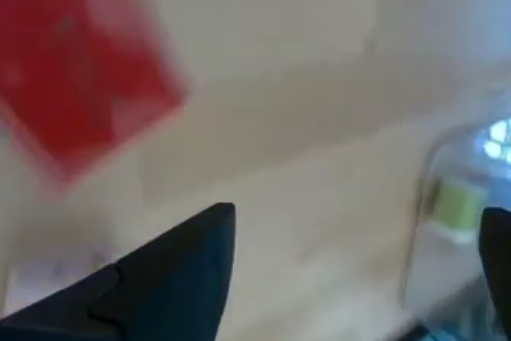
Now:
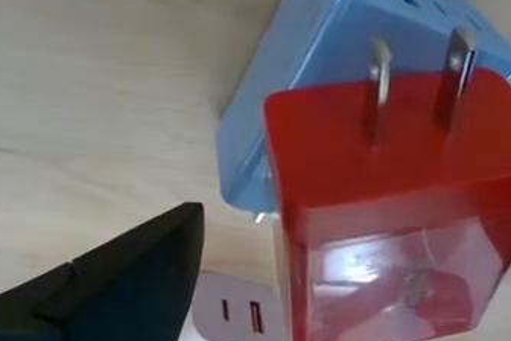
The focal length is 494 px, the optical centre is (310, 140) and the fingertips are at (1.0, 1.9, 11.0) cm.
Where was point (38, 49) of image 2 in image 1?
out of view
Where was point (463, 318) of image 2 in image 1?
[166, 98]
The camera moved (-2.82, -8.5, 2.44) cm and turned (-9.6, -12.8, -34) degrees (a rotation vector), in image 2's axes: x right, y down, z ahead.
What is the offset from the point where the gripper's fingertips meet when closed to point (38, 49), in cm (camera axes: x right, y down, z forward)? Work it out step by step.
Match in image 1: out of view, so can't triangulate
Depth ≈ 10.5 cm
Right of the camera = (x - centre x) × depth / focal length = (38 - 310) × 10.5 / 494 = -5.8 cm
Down from the camera = (y - centre y) × depth / focal length = (49 - 140) × 10.5 / 494 = -1.9 cm
Offset = (right, down, depth) - fingertips = (-5.8, -1.9, 10.5) - (1.0, 1.9, 11.0) = (-6.8, -3.8, -0.5) cm
If I closed now, would that point be between the fingertips? no
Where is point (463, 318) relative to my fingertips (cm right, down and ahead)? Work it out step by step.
Match in image 1: (166, 98)
Lens distortion: small
Corrected for the turn = (166, 98) rotated by (9.6, 12.8, 34) degrees = (343, -23)
Disparity in y = -23 - 318 = -341 px
Pixels from centre = -23 - 140 = -163 px
Depth = (focal length × move down - pixels from centre × move ahead) / disparity = (494 × (-8.5) - (-163) × 2.44) / (-341) = (-4199 - (-397.72)) / (-341) = -3801.28 / (-341) = 11.1 cm
Right of the camera = (x - centre x) × depth / focal length = (463 - 310) × 11.1 / 494 = 3.4 cm
Down from the camera = (y - centre y) × depth / focal length = (318 - 140) × 11.1 / 494 = 4.0 cm
Offset = (right, down, depth) - fingertips = (3.4, 4.0, 11.1) - (1.0, 1.9, 11.0) = (2.4, 2.1, 0.1) cm
If I closed now, would that point be between the fingertips? no
